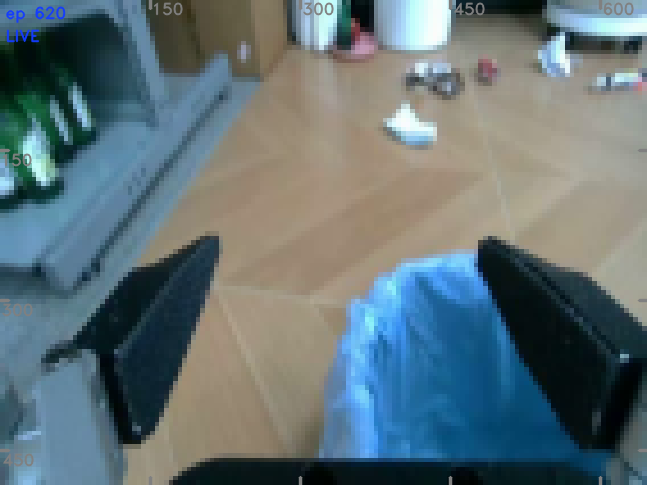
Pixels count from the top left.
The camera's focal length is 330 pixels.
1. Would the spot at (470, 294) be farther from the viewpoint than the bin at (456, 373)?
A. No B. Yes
A
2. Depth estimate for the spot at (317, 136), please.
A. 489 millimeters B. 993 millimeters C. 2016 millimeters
B
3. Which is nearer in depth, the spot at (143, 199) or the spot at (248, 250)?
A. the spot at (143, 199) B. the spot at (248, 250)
B
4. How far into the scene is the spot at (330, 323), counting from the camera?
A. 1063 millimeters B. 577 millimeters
B
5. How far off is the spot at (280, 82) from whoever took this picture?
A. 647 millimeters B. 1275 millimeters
B
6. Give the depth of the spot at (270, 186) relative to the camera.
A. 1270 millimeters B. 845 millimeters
B
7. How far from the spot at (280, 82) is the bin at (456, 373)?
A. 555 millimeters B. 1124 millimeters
B
